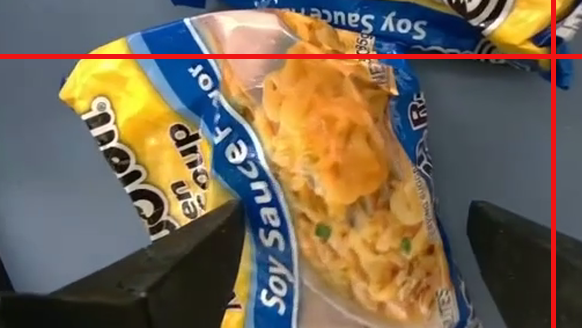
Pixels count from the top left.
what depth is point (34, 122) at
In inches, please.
Estimated at 7.4 inches.
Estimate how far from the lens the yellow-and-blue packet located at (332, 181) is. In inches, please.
Maybe 3.4 inches.
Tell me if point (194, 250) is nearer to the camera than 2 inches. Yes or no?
No.
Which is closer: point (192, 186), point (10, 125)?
I'd say point (192, 186).
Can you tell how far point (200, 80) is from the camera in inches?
I'd say 4.0 inches.
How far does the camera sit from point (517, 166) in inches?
Estimated at 4.0 inches.
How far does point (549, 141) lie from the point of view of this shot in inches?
3.8 inches.
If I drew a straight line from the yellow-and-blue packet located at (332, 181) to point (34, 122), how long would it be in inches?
Somewhere around 6.6 inches.
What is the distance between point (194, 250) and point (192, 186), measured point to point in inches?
Approximately 1.5 inches.
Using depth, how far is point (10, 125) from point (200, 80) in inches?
Just about 5.9 inches.
